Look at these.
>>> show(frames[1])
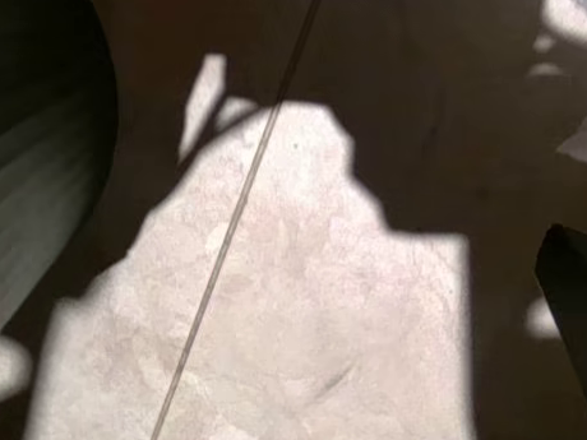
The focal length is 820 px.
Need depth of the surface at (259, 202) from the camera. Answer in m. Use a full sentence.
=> The surface at (259, 202) sits 0.387 meters from the camera.
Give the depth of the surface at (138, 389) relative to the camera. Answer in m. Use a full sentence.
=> The surface at (138, 389) has a depth from the camera of 0.427 meters.
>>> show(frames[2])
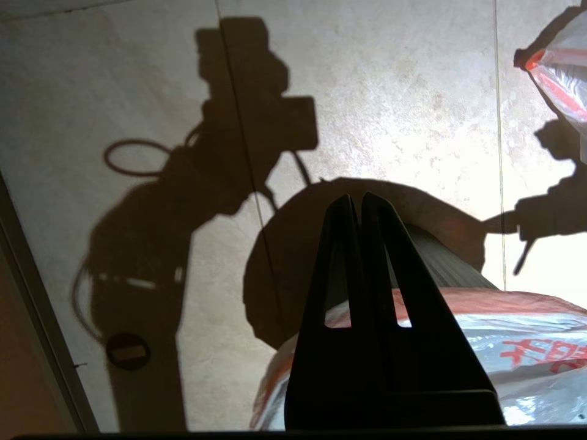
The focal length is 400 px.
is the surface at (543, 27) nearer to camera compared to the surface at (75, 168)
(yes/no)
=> yes
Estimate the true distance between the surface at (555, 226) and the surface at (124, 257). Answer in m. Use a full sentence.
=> The segment joining the surface at (555, 226) and the surface at (124, 257) has a length of 0.557 meters.
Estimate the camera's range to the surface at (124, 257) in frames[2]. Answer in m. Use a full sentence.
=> Seen from the camera, the surface at (124, 257) in frames[2] lies at a depth of 0.540 meters.
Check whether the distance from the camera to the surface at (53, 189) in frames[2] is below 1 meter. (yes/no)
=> yes
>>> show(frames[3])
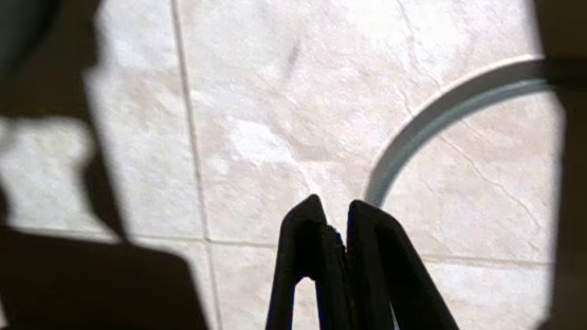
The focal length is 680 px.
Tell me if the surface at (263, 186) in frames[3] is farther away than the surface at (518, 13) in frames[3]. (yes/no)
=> yes
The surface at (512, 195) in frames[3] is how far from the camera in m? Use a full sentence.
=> From the look of it, the surface at (512, 195) in frames[3] is 0.460 meters from the camera.
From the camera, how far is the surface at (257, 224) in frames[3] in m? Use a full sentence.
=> The z-distance from the camera to the surface at (257, 224) in frames[3] is 0.512 meters.
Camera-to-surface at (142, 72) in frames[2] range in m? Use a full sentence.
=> The camera is separated from the surface at (142, 72) in frames[2] by 0.474 meters.
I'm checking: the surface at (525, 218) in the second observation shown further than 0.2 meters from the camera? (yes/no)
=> yes
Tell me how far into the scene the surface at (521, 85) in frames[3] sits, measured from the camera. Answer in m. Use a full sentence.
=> From the lens, the surface at (521, 85) in frames[3] is about 0.419 meters away.
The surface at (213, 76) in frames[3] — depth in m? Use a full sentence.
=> The range from the camera to the surface at (213, 76) in frames[3] is 0.457 meters.
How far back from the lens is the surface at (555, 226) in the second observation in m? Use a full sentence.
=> The depth of the surface at (555, 226) in the second observation is 0.476 meters.
